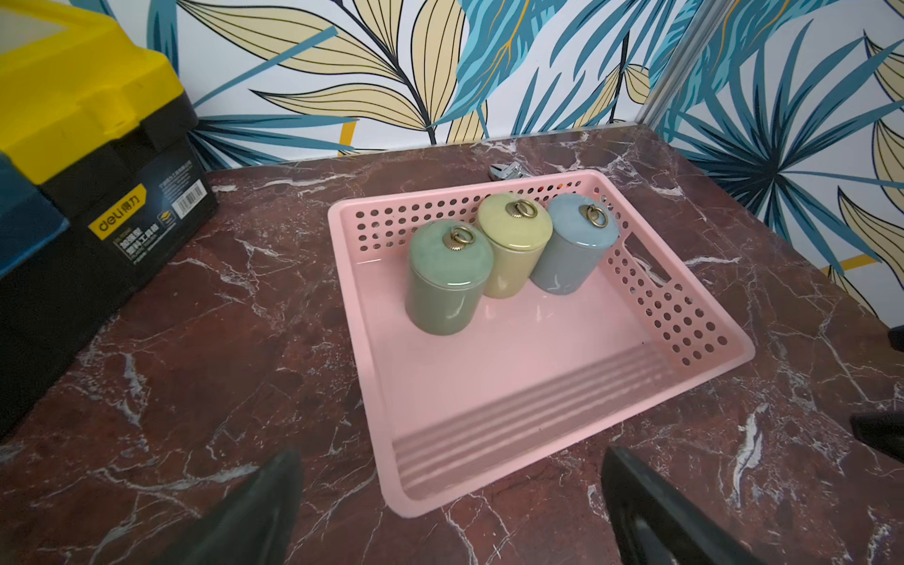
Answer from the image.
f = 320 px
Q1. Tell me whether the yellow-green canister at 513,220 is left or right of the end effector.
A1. Right

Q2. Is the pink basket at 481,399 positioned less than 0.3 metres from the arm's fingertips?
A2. Yes

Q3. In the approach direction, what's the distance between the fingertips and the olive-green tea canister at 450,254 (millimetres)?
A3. 196 millimetres

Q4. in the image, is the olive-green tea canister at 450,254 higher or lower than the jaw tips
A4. Higher

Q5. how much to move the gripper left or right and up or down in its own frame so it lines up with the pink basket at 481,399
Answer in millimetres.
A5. Right 30 millimetres / down 146 millimetres

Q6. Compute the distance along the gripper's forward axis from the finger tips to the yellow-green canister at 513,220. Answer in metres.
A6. 0.244 metres

